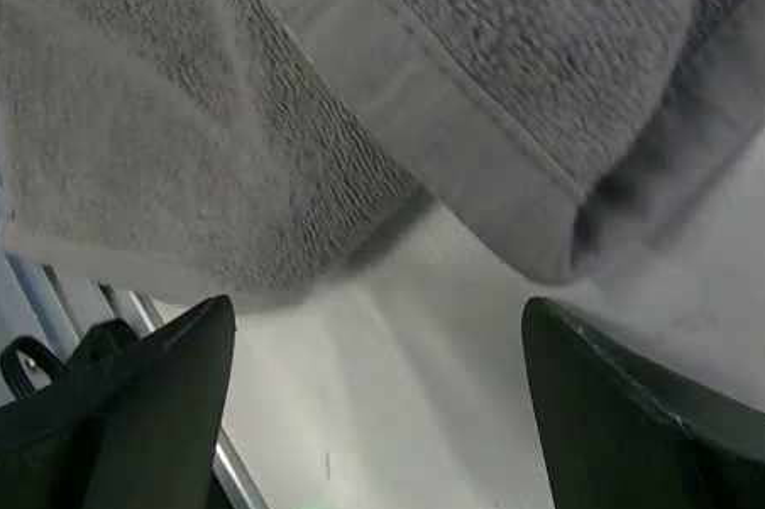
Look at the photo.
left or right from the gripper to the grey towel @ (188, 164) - Left.
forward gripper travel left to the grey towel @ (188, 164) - 6.6 cm.
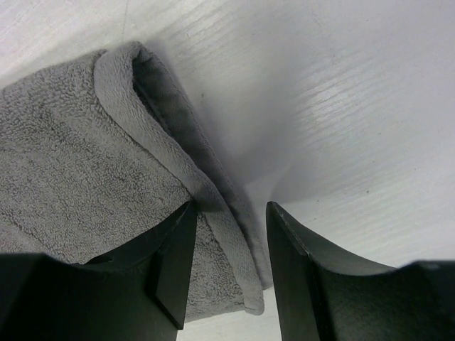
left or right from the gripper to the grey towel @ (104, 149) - Left.
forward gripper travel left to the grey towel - 1.3 cm.
